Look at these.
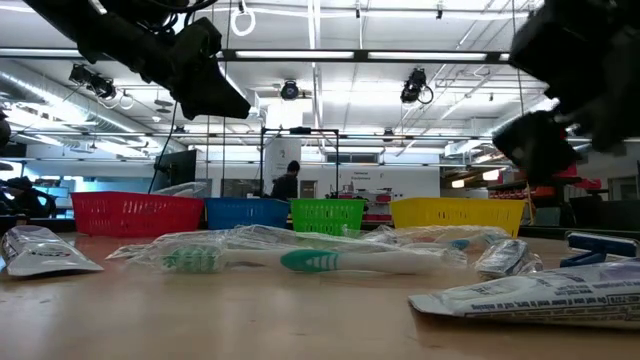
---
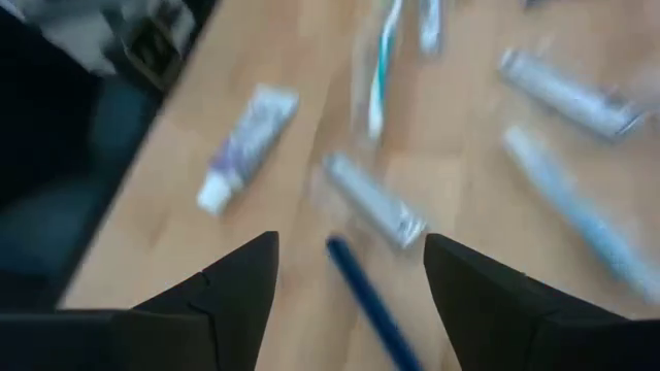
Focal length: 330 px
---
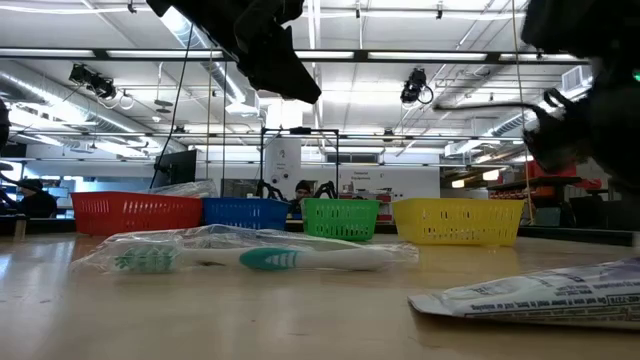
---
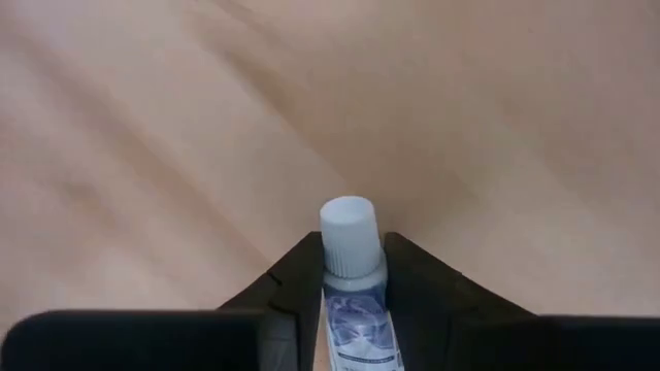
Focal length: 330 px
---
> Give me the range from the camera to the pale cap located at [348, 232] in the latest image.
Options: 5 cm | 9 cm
9 cm
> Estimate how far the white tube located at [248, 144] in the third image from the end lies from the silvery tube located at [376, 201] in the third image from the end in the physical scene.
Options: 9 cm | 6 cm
9 cm
